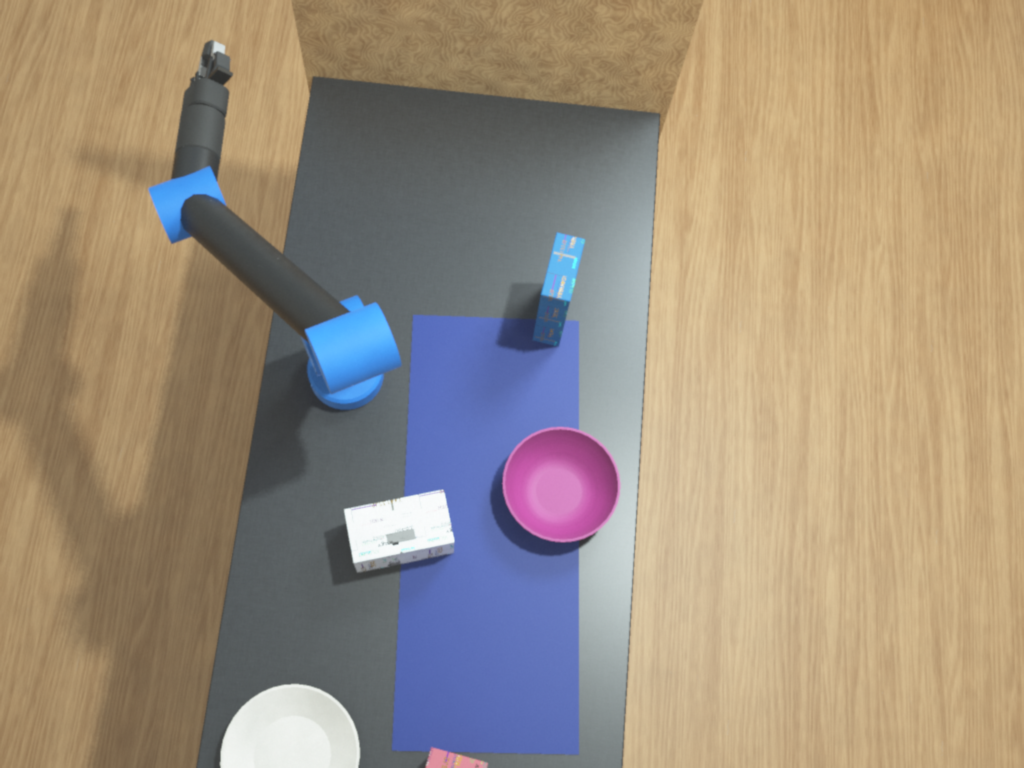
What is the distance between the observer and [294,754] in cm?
146.5

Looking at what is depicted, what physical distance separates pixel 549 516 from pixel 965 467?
1.11 meters

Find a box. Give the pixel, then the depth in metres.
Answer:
(558, 288), 1.512 metres

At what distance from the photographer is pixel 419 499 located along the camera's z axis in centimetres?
150.6

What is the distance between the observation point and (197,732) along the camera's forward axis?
2.09 meters

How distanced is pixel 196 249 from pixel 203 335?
18.4cm

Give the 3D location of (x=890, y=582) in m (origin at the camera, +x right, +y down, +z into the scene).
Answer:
(0.702, 0.368, 2.236)

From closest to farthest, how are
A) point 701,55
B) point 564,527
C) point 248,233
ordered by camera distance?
point 248,233 < point 564,527 < point 701,55

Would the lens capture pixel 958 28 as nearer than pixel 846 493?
No

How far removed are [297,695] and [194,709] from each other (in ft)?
2.34

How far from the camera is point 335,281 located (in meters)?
1.67

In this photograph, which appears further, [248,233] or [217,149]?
[217,149]

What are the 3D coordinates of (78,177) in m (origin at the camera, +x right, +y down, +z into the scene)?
(-0.871, -0.415, 2.421)

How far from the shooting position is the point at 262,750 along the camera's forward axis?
4.806 feet

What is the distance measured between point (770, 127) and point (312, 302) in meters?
1.50

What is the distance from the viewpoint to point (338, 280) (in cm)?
167.5

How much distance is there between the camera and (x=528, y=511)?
1569mm

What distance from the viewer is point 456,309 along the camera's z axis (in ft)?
5.48
